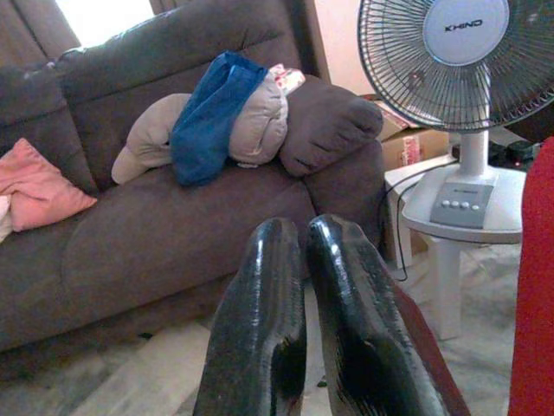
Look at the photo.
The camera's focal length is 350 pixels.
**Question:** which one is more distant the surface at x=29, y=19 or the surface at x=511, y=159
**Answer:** the surface at x=29, y=19

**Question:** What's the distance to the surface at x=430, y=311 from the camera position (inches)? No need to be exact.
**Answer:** 38 inches

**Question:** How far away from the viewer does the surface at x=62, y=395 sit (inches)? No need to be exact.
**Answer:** 42 inches

